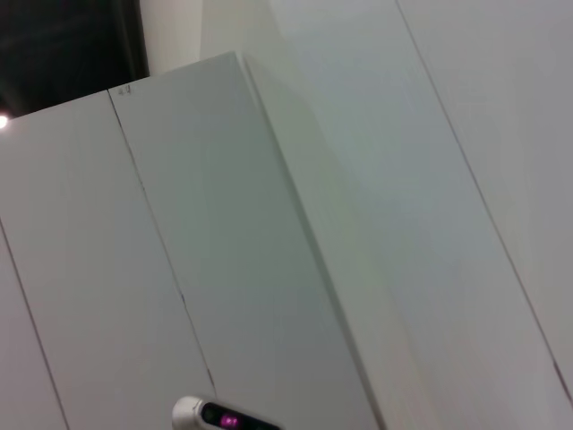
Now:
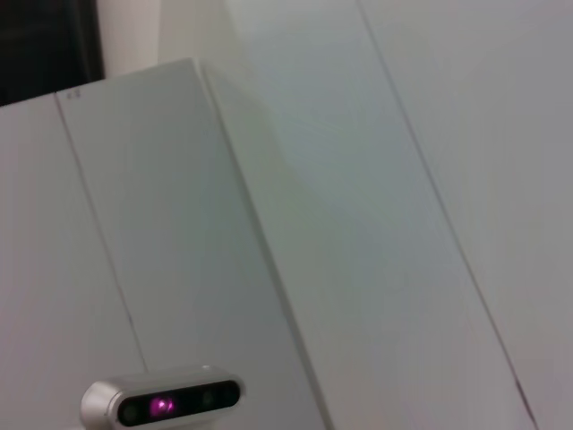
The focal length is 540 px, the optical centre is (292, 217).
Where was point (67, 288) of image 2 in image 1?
[125, 273]
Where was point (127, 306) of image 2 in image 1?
[180, 291]
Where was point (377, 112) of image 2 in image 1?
[418, 108]
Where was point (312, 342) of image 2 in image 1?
[355, 324]
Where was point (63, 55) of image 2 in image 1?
[106, 46]
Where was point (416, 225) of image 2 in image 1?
[457, 215]
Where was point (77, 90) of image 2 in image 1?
[128, 87]
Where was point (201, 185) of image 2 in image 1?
[246, 175]
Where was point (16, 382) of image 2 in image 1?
[81, 362]
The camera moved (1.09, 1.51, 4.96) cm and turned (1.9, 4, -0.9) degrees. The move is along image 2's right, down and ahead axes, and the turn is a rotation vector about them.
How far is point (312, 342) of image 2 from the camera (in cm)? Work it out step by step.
Same point in image 1: (355, 324)
Lens distortion: small
Without the rotation = (355, 324) rotated by (-1.9, -4, 0.9) degrees = (316, 343)
Disparity in x = 316 - 312 = 4 px, too small to triangulate
Depth ~ 126.3 cm
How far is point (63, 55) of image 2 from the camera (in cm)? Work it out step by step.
Same point in image 1: (106, 46)
Lens distortion: small
Without the rotation = (106, 46) rotated by (-1.9, -4, 0.9) degrees = (68, 58)
Disparity in x = 68 - 63 = 5 px, too small to triangulate
Depth ~ 428.8 cm
